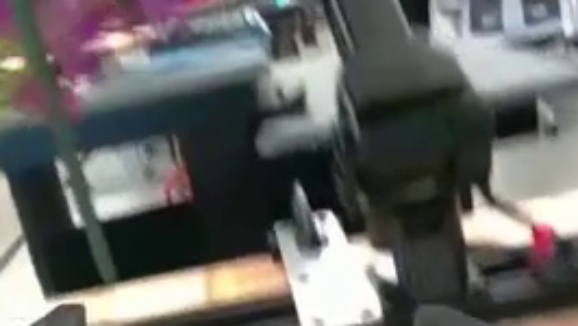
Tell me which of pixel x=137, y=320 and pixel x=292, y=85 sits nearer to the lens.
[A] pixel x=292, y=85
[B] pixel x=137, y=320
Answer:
[B]
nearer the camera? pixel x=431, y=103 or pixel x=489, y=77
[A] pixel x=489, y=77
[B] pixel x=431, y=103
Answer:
[B]
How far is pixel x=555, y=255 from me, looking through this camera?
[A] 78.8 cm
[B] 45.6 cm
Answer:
[B]
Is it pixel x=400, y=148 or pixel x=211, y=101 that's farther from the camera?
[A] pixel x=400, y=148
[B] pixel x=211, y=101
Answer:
[B]
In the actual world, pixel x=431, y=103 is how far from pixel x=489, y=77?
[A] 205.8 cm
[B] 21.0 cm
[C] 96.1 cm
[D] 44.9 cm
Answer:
[D]
